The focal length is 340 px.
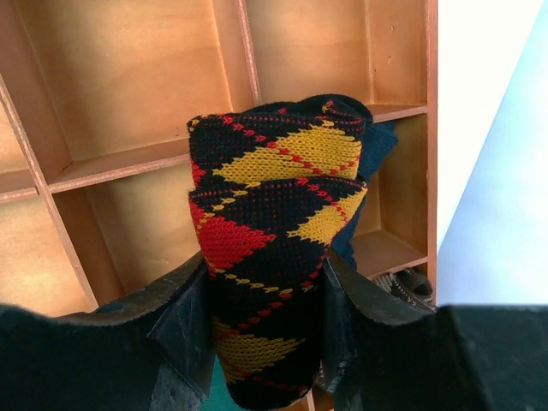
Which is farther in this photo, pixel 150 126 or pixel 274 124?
pixel 150 126

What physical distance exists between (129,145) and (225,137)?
0.09 meters

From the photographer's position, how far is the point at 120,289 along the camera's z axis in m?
0.18

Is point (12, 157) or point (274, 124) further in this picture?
point (12, 157)

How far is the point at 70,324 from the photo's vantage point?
0.109 feet

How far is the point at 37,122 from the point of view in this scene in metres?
0.13

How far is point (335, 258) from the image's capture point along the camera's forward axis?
12.0 centimetres

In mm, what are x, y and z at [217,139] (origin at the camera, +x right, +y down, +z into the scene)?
(-19, -19, 100)

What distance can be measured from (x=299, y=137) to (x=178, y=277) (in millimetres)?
56

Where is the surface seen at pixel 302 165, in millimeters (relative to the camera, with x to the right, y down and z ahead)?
(6, -11, 99)

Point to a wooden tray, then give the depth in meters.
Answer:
(111, 167), 0.133 meters

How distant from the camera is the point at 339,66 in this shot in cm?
19.0

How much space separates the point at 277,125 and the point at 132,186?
10.9cm

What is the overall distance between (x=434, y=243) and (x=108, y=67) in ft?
0.63

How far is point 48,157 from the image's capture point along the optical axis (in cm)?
12.8

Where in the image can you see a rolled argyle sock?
(274, 197)

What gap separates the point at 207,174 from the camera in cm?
10.1

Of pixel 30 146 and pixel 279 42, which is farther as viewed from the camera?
pixel 279 42

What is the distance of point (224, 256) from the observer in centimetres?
10.3
